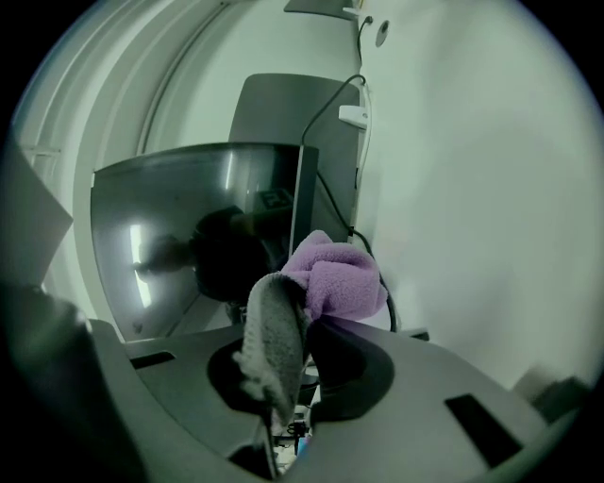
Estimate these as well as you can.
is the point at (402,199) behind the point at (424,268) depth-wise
yes

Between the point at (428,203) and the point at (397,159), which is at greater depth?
the point at (397,159)

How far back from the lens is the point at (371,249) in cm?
22.7 cm

